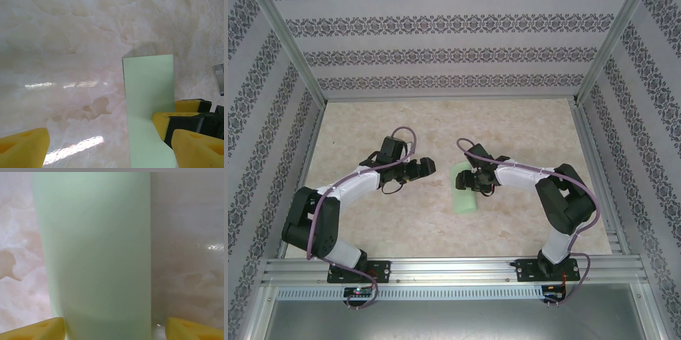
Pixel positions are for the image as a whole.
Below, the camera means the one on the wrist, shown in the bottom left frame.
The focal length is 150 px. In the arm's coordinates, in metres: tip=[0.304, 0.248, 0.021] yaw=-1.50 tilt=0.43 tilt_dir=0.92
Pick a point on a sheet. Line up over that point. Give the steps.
Sheet: pixel (95, 257)
Spot straight below the gripper: (115, 324)
Error right in the picture ≈ -0.010 m
Error up in the picture ≈ 0.041 m
Picture right, in the arm's axes = (cos(yaw), sin(yaw)) = (cos(-1.50), sin(-1.50)) = (0.071, -0.997)
Picture up, in the arm's axes = (-sin(yaw), cos(yaw)) = (0.997, 0.071)
Move = error right * picture right + error up * picture up = -0.010 * (0.071, -0.997) + 0.041 * (0.997, 0.071) = (0.040, 0.013) m
New position = tip + move = (0.304, 0.248) + (0.040, 0.013) = (0.344, 0.261) m
Distance to move = sqrt(0.040^2 + 0.013^2) = 0.042 m
Already lined up (within 0.02 m)? 0.042 >= 0.02, so no
